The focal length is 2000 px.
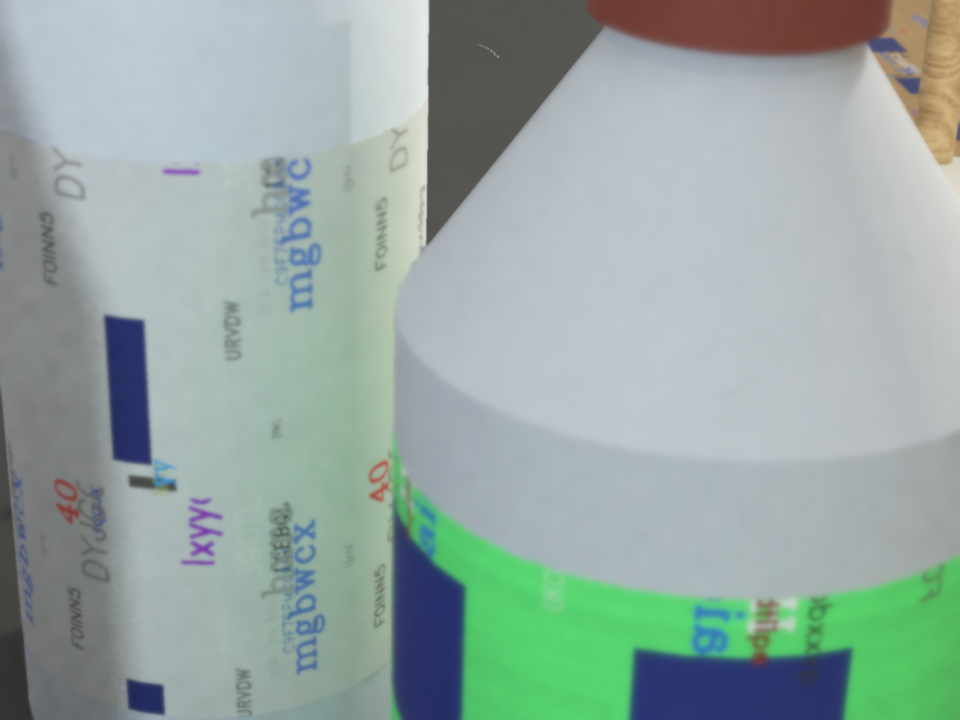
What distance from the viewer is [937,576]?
195 millimetres

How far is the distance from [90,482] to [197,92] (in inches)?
2.40

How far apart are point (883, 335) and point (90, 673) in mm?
152

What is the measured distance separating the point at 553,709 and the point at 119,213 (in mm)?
97

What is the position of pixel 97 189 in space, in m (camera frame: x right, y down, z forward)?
(-0.049, -0.022, 0.258)

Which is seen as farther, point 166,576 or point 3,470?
point 3,470

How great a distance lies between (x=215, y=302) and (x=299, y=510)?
0.04 meters

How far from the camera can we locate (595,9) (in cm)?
19.3

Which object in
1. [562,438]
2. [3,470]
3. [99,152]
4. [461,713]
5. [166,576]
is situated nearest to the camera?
[562,438]

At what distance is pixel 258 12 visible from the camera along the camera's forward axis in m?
0.25

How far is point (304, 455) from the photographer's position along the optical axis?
278 mm

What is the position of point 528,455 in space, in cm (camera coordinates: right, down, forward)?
(0.5, 0.9, 18.9)

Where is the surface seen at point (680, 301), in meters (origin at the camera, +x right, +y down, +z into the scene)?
(0.018, -0.005, 0.184)

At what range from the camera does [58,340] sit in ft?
0.89

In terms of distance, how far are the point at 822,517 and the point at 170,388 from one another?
0.11m

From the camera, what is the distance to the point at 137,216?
25.9cm

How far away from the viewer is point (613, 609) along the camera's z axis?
191 millimetres

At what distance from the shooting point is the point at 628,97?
0.19 m

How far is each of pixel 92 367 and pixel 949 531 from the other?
125 mm

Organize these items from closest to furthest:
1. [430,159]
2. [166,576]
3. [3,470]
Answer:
[166,576], [3,470], [430,159]

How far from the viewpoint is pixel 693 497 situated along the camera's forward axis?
7.23 inches

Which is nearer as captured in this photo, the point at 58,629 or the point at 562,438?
the point at 562,438
